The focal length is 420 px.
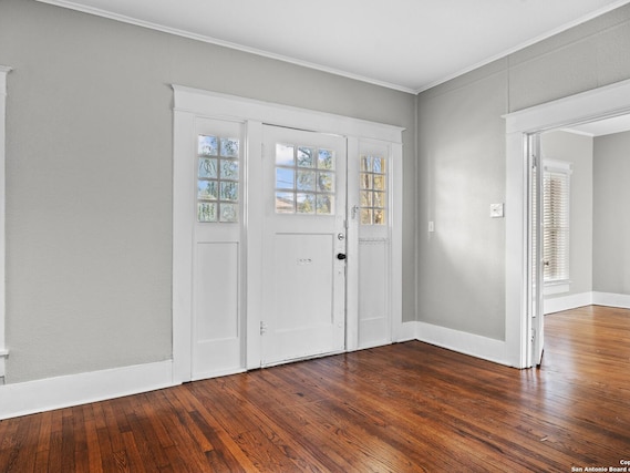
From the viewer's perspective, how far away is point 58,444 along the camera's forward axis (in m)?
2.31

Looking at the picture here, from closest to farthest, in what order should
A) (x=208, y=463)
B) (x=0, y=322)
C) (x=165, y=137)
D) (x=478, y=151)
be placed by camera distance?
(x=208, y=463)
(x=0, y=322)
(x=165, y=137)
(x=478, y=151)

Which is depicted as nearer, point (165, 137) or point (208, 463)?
point (208, 463)

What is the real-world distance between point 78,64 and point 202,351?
89.2 inches

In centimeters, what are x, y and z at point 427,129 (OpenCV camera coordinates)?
(121, -115, 449)

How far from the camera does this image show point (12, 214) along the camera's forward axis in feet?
8.76

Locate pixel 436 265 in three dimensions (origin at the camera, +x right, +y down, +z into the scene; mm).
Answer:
(1275, 301, 4403)

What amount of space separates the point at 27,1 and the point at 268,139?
1862 mm

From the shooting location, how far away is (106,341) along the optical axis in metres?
2.96

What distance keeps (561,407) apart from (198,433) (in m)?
2.32

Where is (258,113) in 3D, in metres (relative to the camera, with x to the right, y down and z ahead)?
(-0.48, -1.04, 3.56)

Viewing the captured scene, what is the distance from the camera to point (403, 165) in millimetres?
4510

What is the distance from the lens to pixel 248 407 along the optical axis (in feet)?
9.17

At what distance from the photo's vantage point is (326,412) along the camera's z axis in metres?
2.71

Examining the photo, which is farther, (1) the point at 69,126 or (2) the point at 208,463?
(1) the point at 69,126

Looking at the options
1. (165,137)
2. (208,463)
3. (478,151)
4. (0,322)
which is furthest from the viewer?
(478,151)

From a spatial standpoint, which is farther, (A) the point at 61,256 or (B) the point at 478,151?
(B) the point at 478,151

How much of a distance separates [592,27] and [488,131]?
1.06 meters

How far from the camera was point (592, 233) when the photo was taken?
6877 mm

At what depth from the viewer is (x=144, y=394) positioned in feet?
9.91

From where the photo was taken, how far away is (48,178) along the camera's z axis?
2768 mm

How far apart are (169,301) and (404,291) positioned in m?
2.47

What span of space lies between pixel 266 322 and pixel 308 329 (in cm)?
45
